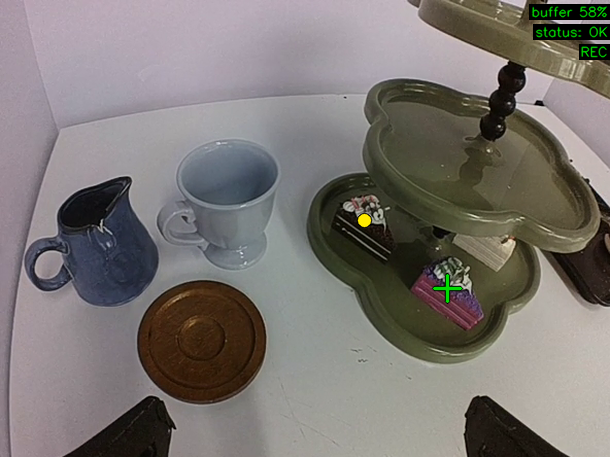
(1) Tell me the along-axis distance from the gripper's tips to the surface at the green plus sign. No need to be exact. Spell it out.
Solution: one hundred ninety-three millimetres
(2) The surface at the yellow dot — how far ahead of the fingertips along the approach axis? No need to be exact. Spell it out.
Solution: two hundred sixty-two millimetres
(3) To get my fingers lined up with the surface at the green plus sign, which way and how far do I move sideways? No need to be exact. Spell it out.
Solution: right: one hundred fifteen millimetres
